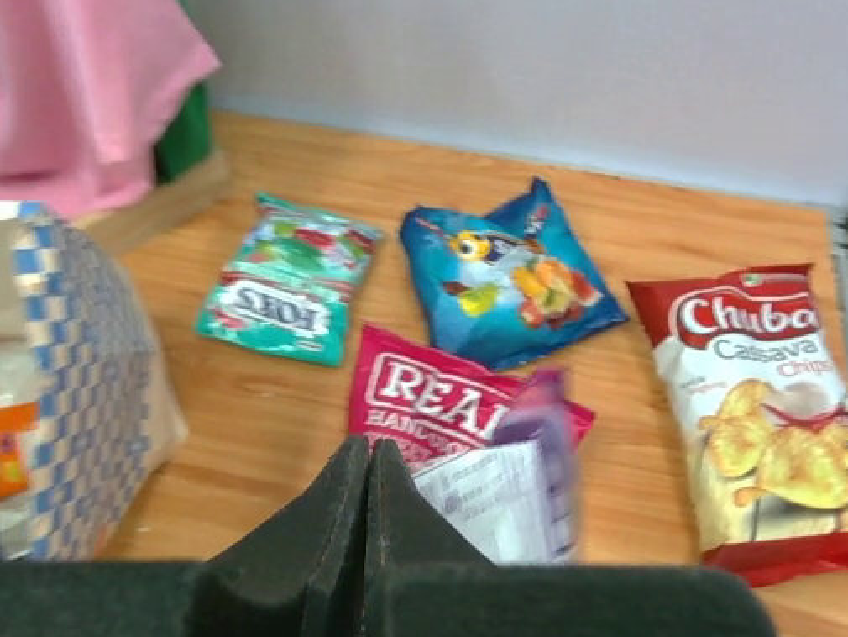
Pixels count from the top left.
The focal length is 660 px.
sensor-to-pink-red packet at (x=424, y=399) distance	52 cm
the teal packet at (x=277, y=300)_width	12 cm
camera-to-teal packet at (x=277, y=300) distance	60 cm
